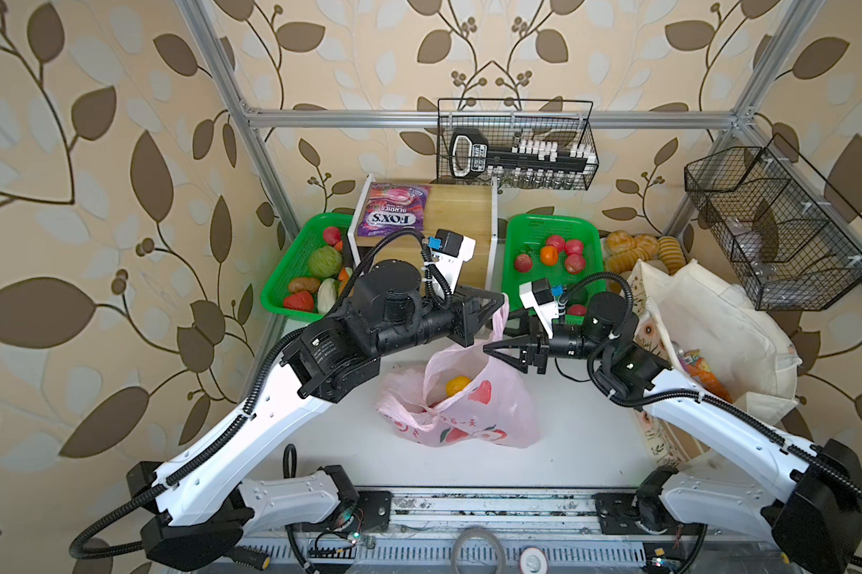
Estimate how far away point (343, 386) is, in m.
0.415
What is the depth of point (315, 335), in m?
0.422
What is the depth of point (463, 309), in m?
0.475
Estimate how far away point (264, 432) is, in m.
0.386
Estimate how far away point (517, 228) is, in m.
1.144
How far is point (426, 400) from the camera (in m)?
0.697
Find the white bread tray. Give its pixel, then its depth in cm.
(622, 249), 115.0 cm
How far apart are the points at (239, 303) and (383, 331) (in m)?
0.680
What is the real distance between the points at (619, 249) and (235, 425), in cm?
107.0
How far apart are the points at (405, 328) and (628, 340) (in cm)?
30.6
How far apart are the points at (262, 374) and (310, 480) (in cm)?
30.5
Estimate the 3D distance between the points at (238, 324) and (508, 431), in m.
0.698
